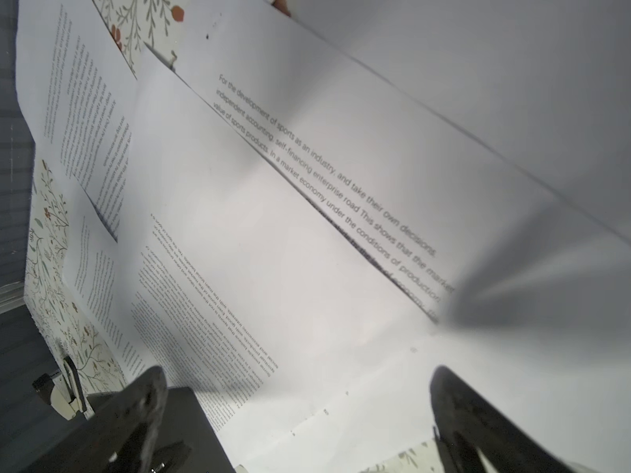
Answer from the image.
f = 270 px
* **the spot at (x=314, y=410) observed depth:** 17 centimeters.
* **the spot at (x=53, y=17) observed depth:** 19 centimeters.
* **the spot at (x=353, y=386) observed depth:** 14 centimeters.
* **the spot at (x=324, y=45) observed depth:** 10 centimeters.
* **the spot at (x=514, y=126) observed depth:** 8 centimeters.
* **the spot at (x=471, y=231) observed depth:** 9 centimeters.
